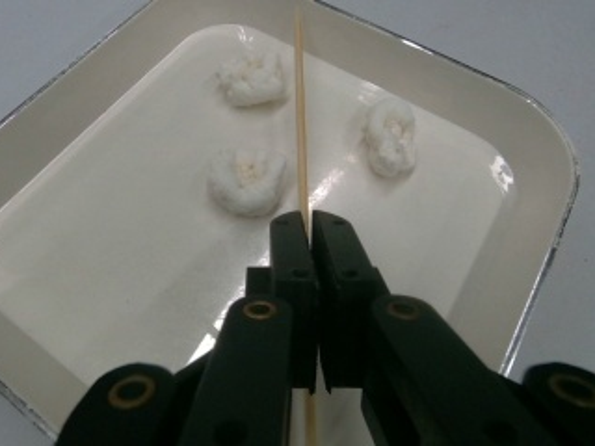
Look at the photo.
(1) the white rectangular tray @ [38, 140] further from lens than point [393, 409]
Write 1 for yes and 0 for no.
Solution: 1
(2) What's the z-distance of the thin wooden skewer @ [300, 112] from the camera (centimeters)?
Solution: roughly 14.2 cm
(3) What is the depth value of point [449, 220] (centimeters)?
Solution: roughly 13.0 cm
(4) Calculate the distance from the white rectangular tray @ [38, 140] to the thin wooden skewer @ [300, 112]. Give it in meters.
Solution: roughly 0.087 m
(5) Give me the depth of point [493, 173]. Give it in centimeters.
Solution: roughly 13.9 cm
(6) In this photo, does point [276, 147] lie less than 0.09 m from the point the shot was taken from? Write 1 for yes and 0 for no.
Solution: 0
